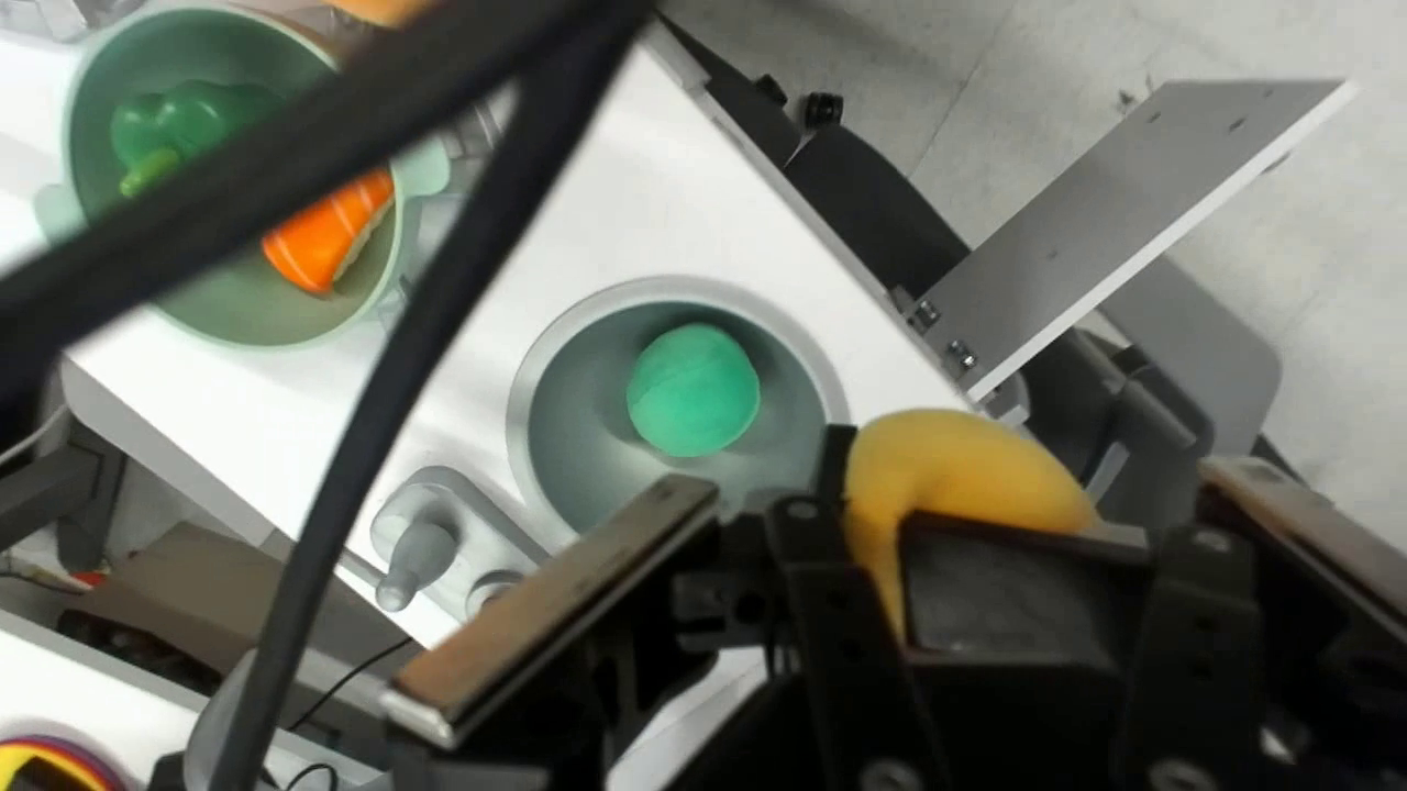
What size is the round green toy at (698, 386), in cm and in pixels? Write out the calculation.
True size ≈ 6.5 cm
Endpoints: (645, 439), (739, 346)
Size in pixels = √((739 - 645)² + (439 - 346)²) = 132 px
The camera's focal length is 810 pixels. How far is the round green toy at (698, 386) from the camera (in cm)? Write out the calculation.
Depth = focal length × true size / size in pixels = 810 × 6.5 / 132 = 39.9 cm
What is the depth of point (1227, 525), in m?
0.13
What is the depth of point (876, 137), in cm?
119.6
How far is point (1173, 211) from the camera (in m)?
0.43
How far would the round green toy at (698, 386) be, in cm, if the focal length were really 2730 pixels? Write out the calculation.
Depth = focal length × true size / size in pixels = 2730 × 6.5 / 132 = 134.4 cm
